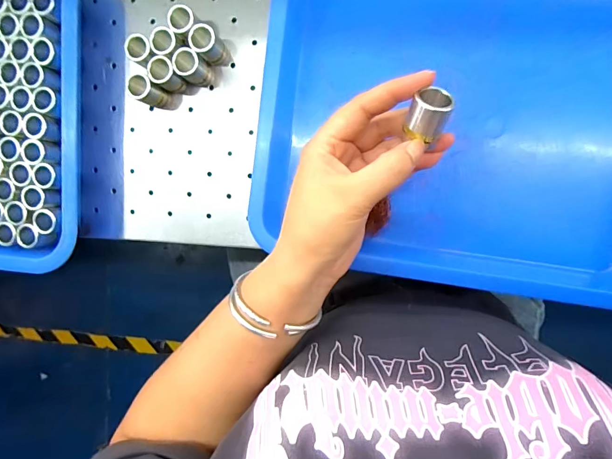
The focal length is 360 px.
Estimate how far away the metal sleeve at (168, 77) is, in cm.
32.3
